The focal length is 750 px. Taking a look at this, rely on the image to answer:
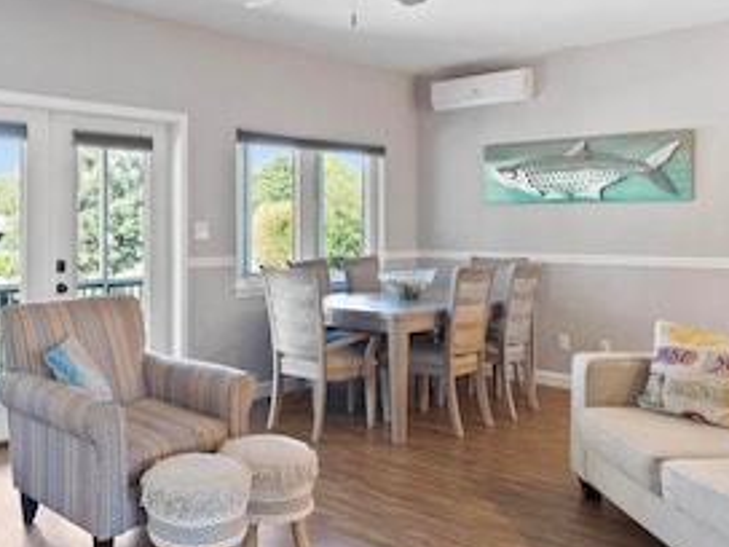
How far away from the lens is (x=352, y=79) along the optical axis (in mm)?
6186

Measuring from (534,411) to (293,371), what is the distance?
169 centimetres

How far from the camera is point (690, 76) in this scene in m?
5.73

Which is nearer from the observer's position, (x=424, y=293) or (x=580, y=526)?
(x=580, y=526)

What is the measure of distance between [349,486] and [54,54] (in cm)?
279

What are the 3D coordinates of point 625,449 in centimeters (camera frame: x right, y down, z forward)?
(93, 64, 320)

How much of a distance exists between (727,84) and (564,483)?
10.4 ft

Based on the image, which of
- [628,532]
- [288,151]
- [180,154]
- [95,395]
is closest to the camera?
[95,395]

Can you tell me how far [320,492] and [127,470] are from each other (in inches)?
49.0

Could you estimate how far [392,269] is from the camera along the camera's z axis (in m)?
6.67

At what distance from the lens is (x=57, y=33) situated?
3.92 meters

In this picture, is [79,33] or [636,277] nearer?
[79,33]

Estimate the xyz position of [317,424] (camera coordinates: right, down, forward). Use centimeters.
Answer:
(-31, 87, 452)

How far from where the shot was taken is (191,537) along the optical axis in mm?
2518

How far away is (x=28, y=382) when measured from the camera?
2.75 metres

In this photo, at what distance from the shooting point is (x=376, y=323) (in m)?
4.65

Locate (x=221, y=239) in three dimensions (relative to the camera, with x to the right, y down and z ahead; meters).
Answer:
(-1.00, -0.23, 5.04)

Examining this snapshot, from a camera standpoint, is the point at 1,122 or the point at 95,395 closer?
the point at 95,395

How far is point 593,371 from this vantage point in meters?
3.70

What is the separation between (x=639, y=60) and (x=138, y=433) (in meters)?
4.73

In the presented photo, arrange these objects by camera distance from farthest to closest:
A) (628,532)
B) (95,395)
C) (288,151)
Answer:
(288,151) > (628,532) > (95,395)

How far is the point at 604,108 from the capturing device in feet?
19.9

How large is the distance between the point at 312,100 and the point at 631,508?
11.9ft
